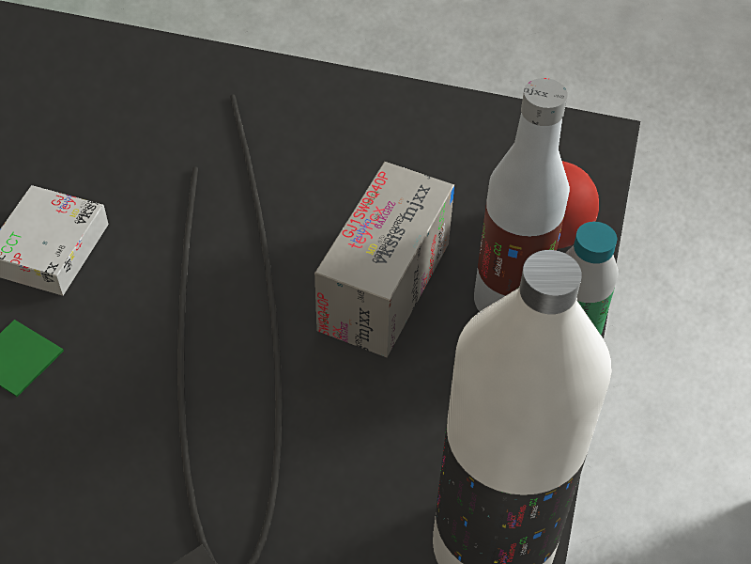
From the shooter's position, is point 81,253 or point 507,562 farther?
point 81,253

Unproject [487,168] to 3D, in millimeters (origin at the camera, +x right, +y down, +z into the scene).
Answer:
(104, -105, 1068)

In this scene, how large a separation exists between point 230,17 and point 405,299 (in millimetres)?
1396

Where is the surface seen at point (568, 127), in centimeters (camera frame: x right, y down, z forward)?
(18.4, -14.8, 110.4)

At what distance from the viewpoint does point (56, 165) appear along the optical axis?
1061 mm

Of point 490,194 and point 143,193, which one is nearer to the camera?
point 490,194

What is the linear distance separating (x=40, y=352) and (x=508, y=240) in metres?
0.384

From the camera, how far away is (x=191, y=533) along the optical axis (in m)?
0.836

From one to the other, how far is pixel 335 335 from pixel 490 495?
279 mm

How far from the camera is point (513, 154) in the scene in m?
0.835

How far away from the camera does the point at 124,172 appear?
1.057 m

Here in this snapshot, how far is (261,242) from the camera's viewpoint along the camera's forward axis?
1002 mm

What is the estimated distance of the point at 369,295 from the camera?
34.68 inches

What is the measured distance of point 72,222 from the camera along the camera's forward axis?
0.983 metres

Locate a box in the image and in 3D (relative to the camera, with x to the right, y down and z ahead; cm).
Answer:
[383, 258], at (0.6, -1.8, 89.9)

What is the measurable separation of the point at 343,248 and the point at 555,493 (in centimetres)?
29.1

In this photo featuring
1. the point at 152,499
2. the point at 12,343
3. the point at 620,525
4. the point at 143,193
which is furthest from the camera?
the point at 620,525

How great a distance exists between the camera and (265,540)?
2.721ft
